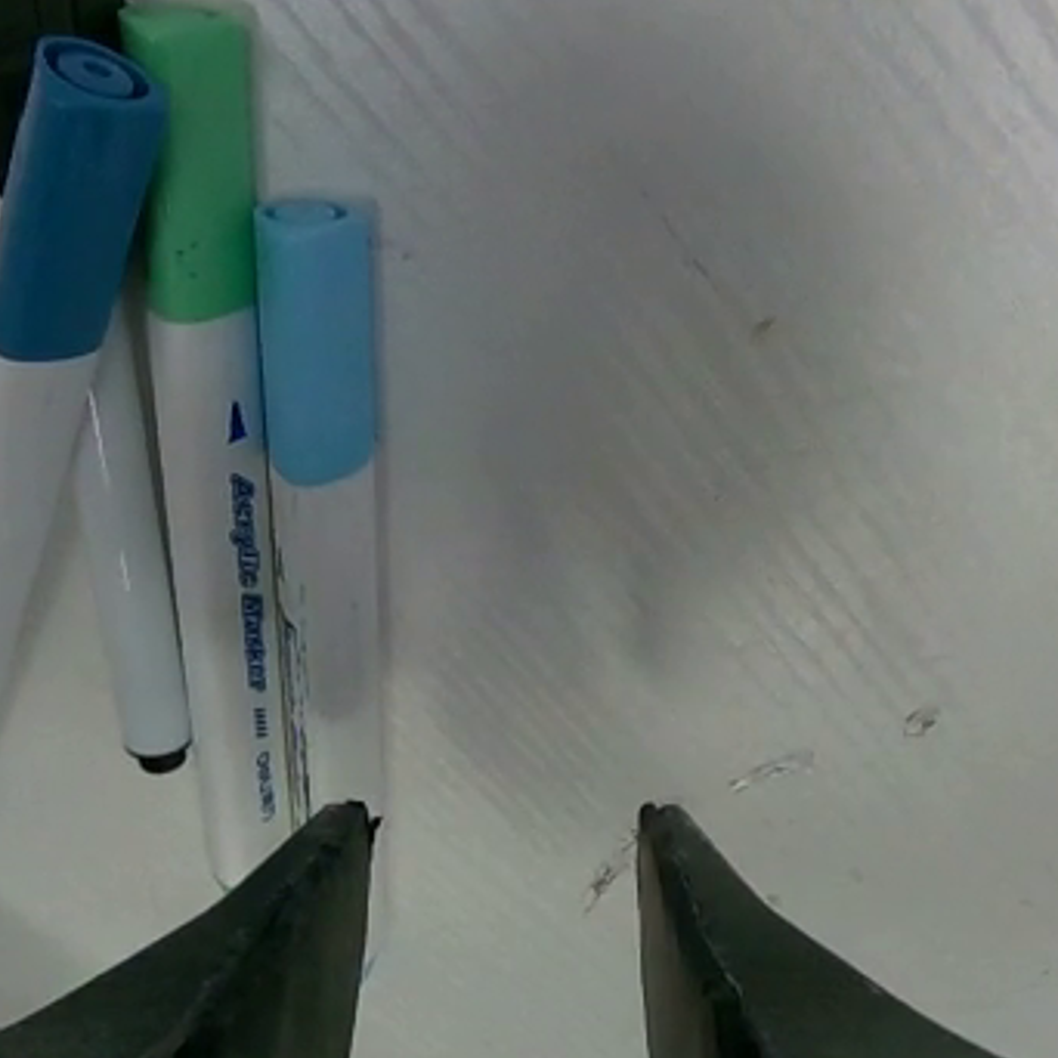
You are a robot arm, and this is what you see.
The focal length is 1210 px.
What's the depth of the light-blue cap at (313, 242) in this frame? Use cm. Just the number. 12.8
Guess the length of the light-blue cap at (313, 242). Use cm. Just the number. 3.2
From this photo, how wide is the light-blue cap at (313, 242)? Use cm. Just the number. 1.2
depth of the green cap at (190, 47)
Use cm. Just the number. 11.9
